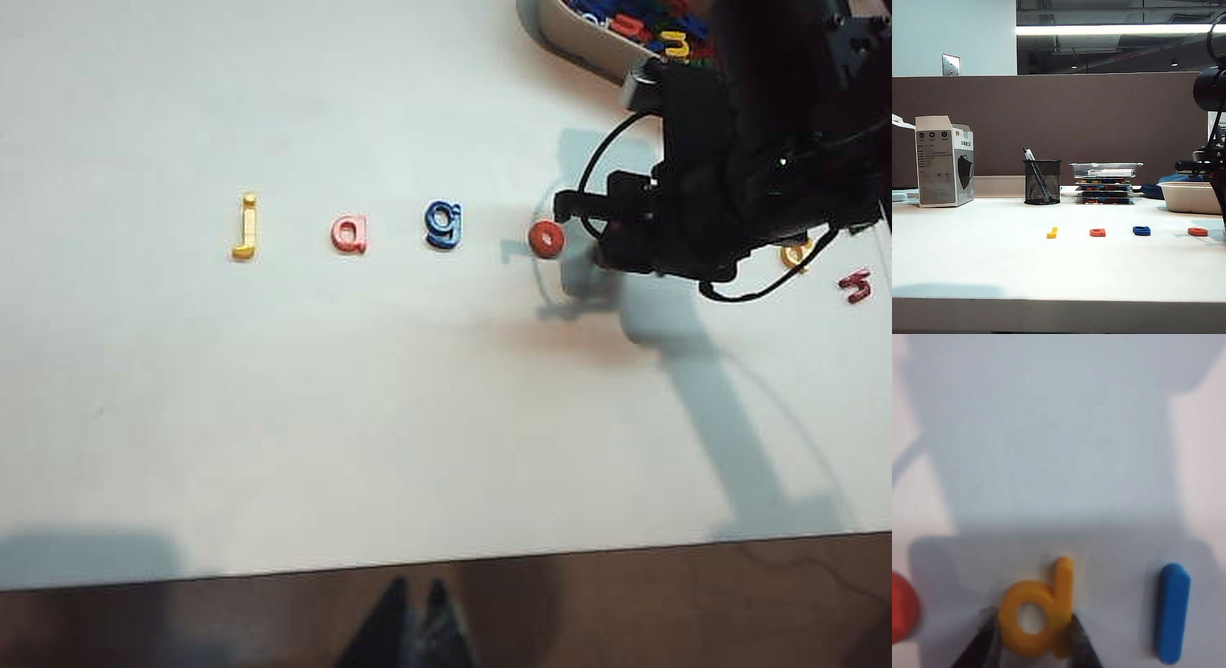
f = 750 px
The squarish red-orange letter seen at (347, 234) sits 38.8 cm from the gripper's fingertips.
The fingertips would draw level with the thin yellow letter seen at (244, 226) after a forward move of 34.4 cm.
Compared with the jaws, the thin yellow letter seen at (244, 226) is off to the left.
